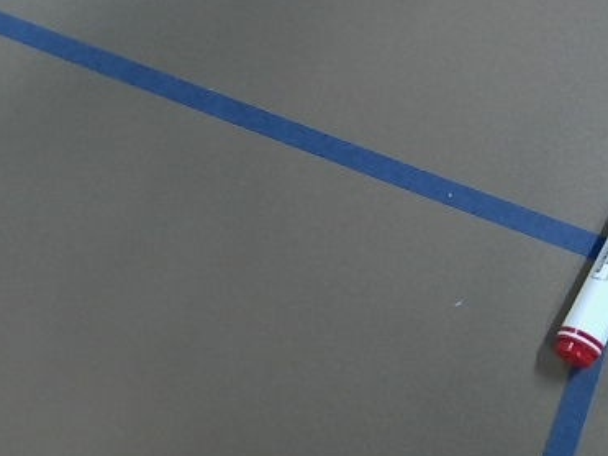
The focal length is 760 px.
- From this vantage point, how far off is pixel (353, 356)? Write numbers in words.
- Twenty-seven centimetres.
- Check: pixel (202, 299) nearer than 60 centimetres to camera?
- Yes.
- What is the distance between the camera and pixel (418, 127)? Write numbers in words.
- Thirty centimetres.
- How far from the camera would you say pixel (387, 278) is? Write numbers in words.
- Twenty-eight centimetres.
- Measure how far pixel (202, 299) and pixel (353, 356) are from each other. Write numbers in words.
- Six centimetres.
